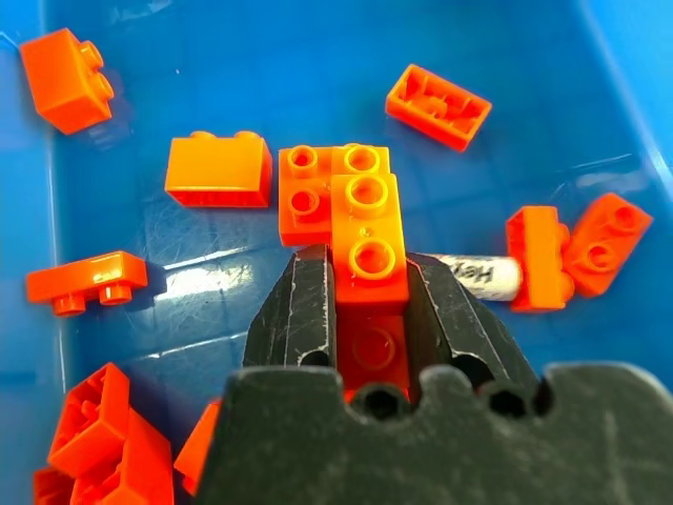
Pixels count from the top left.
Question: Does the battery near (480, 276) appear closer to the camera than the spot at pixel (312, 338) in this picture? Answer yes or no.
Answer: No

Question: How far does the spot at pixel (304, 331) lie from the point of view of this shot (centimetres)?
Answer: About 7.1 centimetres from the camera.

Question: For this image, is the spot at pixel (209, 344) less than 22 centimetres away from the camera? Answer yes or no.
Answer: Yes

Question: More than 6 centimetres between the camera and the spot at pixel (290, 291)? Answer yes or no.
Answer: Yes

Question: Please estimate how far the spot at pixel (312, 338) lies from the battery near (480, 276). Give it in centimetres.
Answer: Straight line: 6.3 centimetres.

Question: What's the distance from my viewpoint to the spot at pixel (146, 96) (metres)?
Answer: About 0.158 metres.

